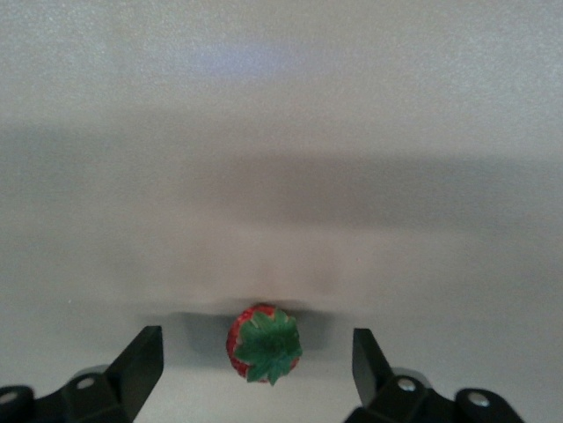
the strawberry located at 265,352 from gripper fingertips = 0.027 metres.
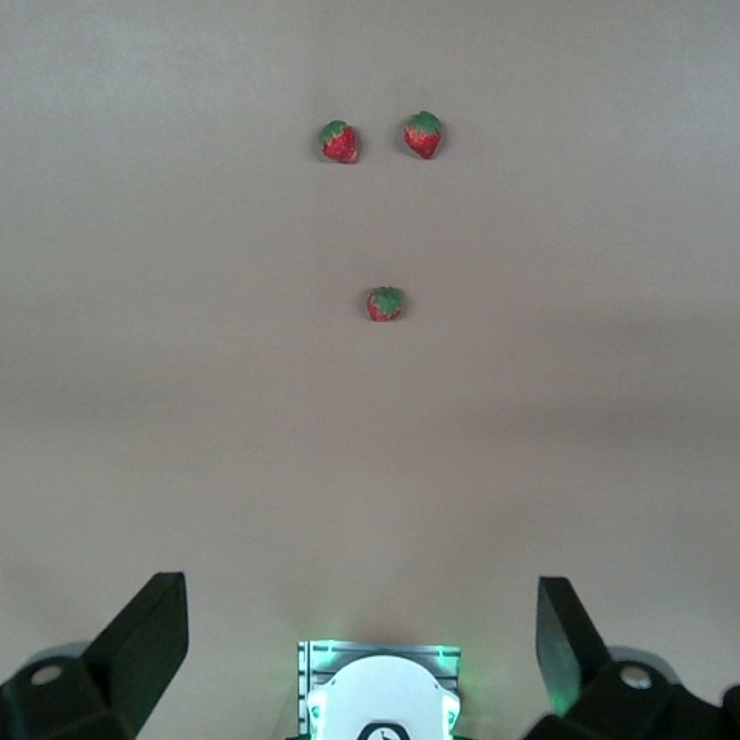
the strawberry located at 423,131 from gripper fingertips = 0.425 metres.
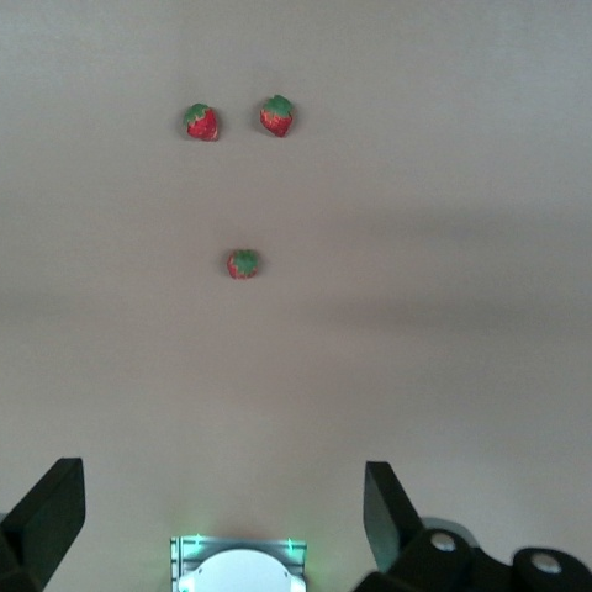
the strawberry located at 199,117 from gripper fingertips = 0.364 metres.
